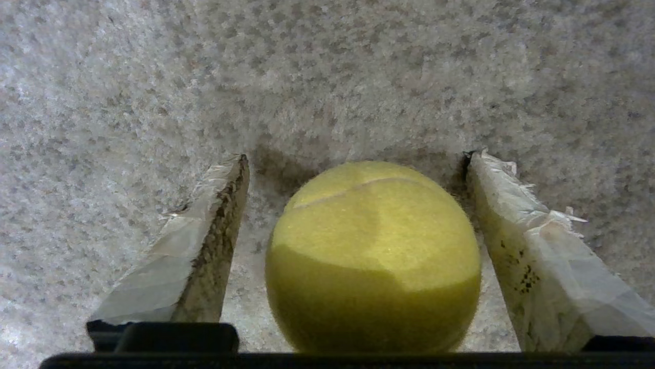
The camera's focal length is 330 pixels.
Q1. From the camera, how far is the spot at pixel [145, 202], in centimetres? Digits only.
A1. 14.1

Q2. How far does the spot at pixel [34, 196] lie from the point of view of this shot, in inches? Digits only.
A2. 5.7

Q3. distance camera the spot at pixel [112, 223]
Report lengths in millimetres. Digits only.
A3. 147

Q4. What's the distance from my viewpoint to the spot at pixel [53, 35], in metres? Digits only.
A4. 0.116

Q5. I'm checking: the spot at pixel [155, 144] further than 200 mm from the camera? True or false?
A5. False

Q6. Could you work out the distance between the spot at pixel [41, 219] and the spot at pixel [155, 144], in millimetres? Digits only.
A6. 72

